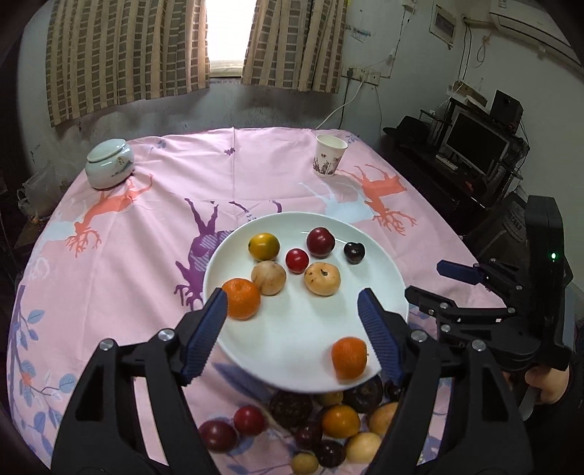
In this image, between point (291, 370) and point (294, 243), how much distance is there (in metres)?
0.182

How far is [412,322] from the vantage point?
0.876 feet

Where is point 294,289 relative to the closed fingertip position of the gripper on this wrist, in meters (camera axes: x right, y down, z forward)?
(0.003, 0.039, 0.152)

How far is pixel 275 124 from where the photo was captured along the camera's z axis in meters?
1.095

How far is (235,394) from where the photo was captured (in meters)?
0.179

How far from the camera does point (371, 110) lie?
1.141 m

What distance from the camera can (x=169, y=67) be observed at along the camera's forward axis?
2.140 feet

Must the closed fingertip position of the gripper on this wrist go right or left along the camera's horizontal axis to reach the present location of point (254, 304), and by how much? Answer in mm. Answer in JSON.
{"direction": "left", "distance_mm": 41}

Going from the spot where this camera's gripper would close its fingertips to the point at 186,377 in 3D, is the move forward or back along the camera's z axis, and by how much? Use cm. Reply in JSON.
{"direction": "back", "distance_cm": 7.1}

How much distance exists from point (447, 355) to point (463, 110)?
167.3 centimetres

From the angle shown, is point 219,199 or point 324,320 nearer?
point 324,320

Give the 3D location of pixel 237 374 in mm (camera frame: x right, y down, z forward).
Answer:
(-57, 151, 199)

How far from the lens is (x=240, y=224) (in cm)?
35.4

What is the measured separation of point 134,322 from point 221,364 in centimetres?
12.4

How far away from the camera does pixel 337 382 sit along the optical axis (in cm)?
18.3

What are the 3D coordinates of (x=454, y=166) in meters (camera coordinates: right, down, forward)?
(0.874, -0.353, 0.934)

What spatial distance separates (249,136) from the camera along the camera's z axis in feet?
1.975

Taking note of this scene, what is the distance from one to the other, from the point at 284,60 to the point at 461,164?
119.5 centimetres

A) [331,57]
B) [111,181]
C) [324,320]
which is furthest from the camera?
[331,57]

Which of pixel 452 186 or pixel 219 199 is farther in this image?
pixel 452 186

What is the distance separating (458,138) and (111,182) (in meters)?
1.744

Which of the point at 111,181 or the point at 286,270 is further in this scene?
the point at 111,181

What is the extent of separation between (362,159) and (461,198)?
0.634 metres

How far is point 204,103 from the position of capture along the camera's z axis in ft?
2.967

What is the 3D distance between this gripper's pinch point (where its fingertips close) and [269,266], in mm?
133

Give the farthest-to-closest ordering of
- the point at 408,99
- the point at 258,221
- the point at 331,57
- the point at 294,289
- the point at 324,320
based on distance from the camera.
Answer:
1. the point at 408,99
2. the point at 331,57
3. the point at 258,221
4. the point at 294,289
5. the point at 324,320

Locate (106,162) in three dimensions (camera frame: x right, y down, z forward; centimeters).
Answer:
(-40.9, -15.2, 35.0)
